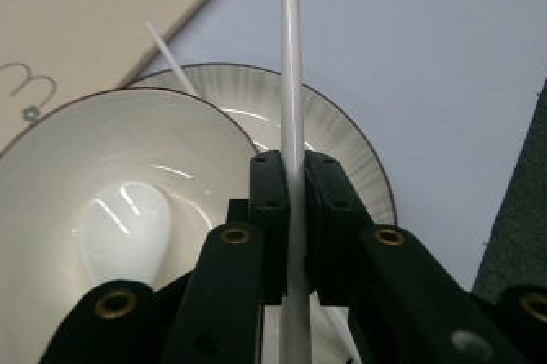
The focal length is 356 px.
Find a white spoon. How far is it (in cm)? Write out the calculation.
Position in the image: (126, 225)
Edge pixels: (80, 230), (168, 235)
Size in the image = √((168 − 80)² + (235 − 230)²) = 88 px
Actual size ≈ 4.6 cm
Depth = focal length × actual size ÷ size in the image = 356 × 4.6 ÷ 88 = 18.6 cm
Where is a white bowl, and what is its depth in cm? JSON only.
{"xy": [38, 169], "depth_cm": 15.1}
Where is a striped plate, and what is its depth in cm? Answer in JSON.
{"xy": [356, 144], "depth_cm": 19.1}
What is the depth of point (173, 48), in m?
0.254
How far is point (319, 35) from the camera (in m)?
0.263
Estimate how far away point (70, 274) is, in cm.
17.5
